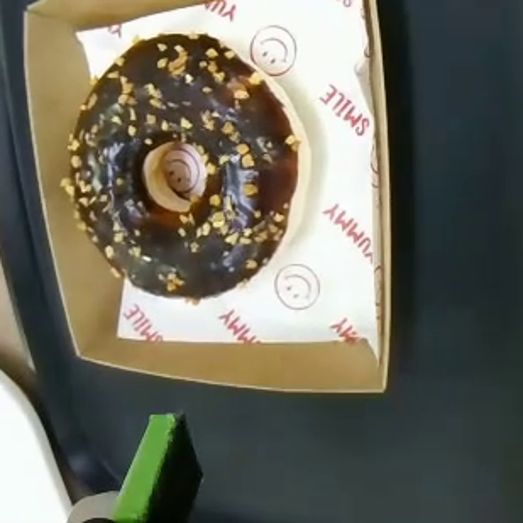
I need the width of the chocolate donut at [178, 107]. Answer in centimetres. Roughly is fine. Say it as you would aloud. Nine centimetres
